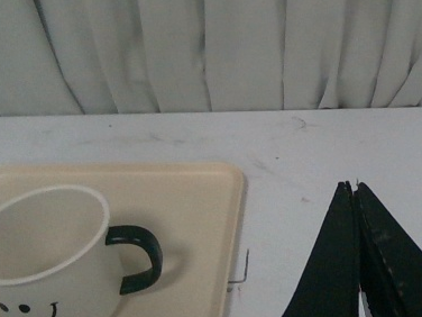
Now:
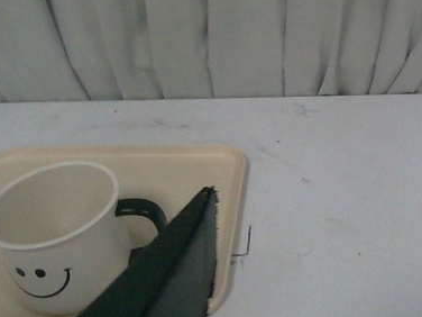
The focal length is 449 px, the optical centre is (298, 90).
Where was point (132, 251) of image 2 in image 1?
[124, 279]
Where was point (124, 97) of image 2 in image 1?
[118, 110]
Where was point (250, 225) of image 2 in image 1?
[248, 249]
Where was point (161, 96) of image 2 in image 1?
[156, 109]
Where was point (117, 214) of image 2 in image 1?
[107, 242]
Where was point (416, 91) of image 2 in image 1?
[419, 104]
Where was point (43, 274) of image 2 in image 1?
[27, 310]
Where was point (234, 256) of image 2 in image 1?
[230, 283]
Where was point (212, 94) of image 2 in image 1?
[210, 108]
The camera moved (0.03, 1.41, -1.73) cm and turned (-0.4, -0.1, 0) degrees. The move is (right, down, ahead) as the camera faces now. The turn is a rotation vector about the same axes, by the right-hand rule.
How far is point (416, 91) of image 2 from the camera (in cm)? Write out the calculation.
Match in image 1: (419, 104)
Lens distortion: small
Corrected for the turn = (419, 104) rotated by (0.4, 0.1, 0) degrees = (420, 101)
Disparity in y = 101 - 91 = 10 px
Pixels from centre = 101 - 90 = 11 px
Depth = (focal length × move down - pixels from centre × move ahead) / disparity = (449 × 1.41 - 11 × (-1.73)) / 10 = (633.09 - (-19.03)) / 10 = 652.12 / 10 = 65.2 cm
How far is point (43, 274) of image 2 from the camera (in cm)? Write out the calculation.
Match in image 1: (27, 310)
Lens distortion: small
Corrected for the turn = (27, 310) rotated by (0.4, 0.1, 0) degrees = (29, 306)
Disparity in y = 306 - 274 = 32 px
Pixels from centre = 306 - 90 = 216 px
Depth = (focal length × move down - pixels from centre × move ahead) / disparity = (449 × 1.41 - 216 × (-1.73)) / 32 = (633.09 - (-373.68)) / 32 = 1006.77 / 32 = 31.5 cm
